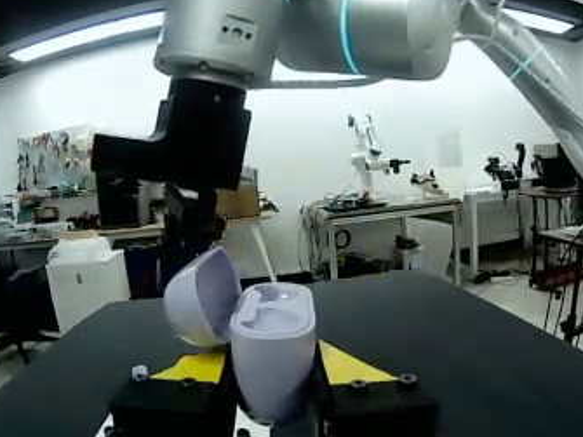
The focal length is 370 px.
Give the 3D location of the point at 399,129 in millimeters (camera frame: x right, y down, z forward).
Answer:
(978, -795, 3156)

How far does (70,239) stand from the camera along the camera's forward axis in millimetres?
2082

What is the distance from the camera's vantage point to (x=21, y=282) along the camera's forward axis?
195.0 cm

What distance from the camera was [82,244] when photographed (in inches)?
79.96

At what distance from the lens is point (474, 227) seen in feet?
9.383

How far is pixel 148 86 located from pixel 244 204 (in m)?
1.550

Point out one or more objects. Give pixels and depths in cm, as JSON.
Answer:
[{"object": "open-lidded case", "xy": [272, 352], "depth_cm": 9.8}]

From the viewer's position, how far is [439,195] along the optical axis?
2.432 m

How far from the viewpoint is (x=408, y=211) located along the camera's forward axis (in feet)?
7.624

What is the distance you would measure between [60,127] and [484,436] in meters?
3.817

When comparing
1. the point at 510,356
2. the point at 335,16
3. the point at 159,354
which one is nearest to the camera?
the point at 335,16

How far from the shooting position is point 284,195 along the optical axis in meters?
3.118

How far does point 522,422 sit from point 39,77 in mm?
4279

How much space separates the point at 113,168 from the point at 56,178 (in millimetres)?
3495

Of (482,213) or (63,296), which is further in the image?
(482,213)

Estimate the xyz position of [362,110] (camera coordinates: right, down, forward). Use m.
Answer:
(0.638, -0.954, 3.128)

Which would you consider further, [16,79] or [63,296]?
[16,79]

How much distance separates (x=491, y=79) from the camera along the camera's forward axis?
10.490ft
